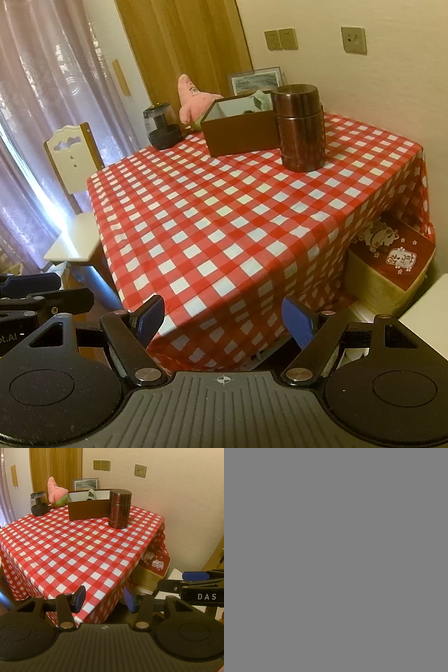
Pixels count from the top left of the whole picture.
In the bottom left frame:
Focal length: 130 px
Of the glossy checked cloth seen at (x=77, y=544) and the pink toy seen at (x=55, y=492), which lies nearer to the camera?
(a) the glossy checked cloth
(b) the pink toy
a
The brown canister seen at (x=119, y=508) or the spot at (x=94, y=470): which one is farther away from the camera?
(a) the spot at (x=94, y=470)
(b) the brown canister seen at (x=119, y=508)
a
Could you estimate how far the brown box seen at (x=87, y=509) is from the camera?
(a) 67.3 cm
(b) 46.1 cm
a
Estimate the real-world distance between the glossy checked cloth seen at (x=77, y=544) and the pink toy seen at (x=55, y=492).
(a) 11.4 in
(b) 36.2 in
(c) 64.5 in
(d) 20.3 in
d
